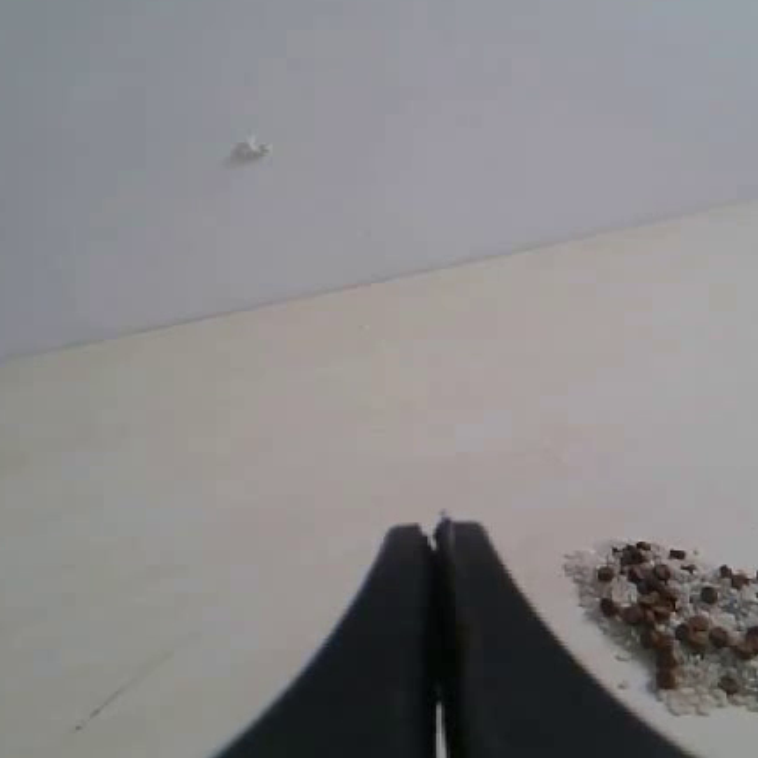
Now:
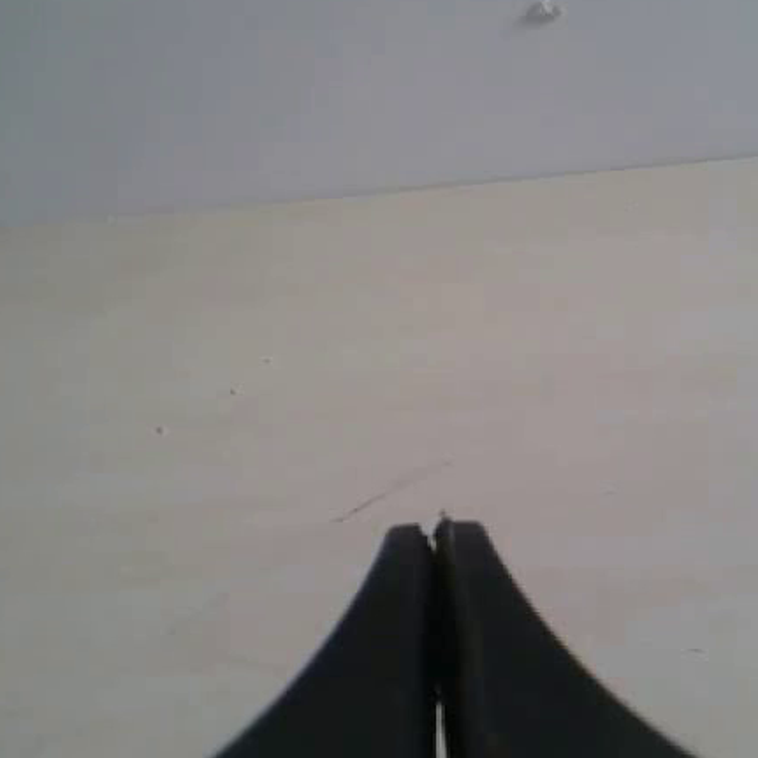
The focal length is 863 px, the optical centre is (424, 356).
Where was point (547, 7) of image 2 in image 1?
[254, 147]
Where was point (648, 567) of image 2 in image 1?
hidden
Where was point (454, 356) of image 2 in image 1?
[199, 509]
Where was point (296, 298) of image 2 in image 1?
[18, 471]
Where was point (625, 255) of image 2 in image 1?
[362, 375]
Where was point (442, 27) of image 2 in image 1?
[149, 172]
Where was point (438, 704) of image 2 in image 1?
on the gripper
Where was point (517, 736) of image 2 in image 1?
on the gripper
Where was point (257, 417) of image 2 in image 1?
out of view
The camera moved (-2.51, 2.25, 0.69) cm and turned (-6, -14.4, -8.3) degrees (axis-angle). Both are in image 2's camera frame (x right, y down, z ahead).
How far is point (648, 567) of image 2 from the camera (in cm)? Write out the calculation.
Match in image 1: hidden, so can't triangulate
Depth by eye ~ 35.1 cm
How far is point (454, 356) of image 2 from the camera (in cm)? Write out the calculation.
Match in image 1: (199, 509)
Lens distortion: small
Corrected for the turn = (199, 509) rotated by (6, 14.4, 8.3) degrees = (409, 396)
Shift in x = 409 - 454 = -45 px
Pixels from centre = 409 - 424 = -15 px
Depth = (focal length * move right - pixels from centre * move ahead) / shift = (863 * (-2.51) - (-15) * 0.69) / (-45) = (-2166.13 - (-10.35)) / (-45) = -2155.78 / (-45) = 47.9 cm
